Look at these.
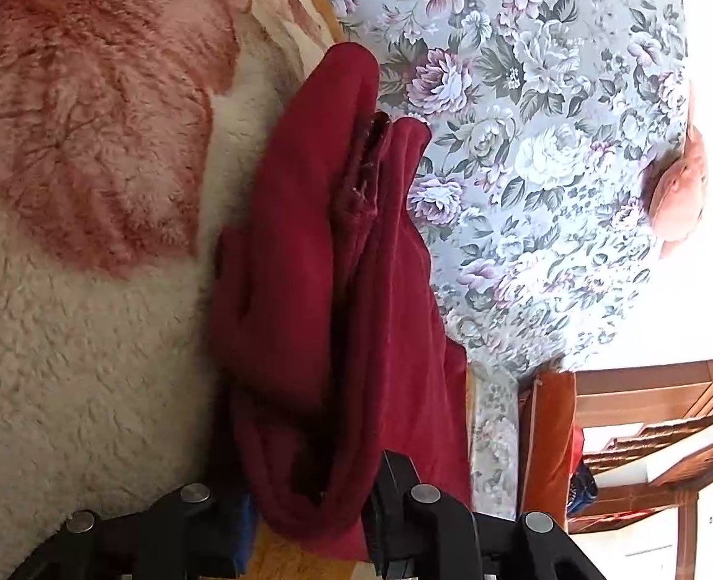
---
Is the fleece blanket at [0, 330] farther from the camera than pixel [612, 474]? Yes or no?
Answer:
no
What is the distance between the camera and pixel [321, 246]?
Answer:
4 inches
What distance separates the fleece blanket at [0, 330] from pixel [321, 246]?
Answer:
3 inches
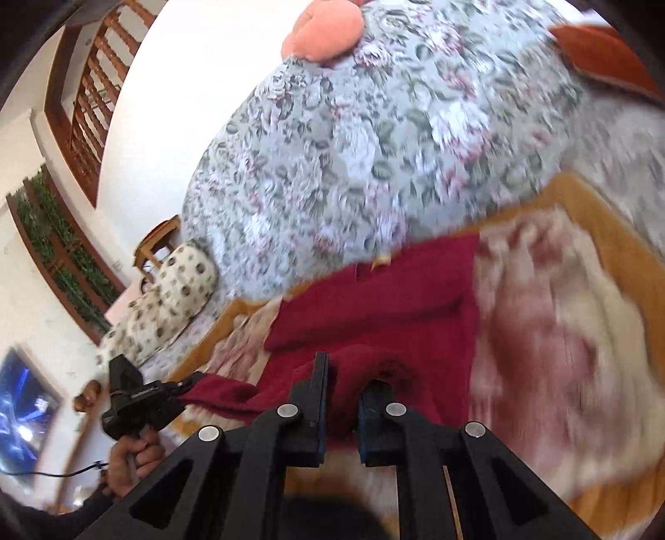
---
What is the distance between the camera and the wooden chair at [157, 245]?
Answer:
45 inches
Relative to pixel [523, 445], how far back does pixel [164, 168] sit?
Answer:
35 inches
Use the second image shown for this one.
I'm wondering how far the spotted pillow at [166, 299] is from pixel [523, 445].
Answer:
35 inches
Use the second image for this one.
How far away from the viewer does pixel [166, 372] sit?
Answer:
25 inches
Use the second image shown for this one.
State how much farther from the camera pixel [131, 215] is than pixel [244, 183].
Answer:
28 inches
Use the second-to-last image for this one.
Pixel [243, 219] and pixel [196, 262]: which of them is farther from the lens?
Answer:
pixel [243, 219]
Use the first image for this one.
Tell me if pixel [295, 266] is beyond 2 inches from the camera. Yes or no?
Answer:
yes
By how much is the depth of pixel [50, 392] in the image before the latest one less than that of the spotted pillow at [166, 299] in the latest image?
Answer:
26 inches
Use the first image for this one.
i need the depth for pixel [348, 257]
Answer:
4 inches
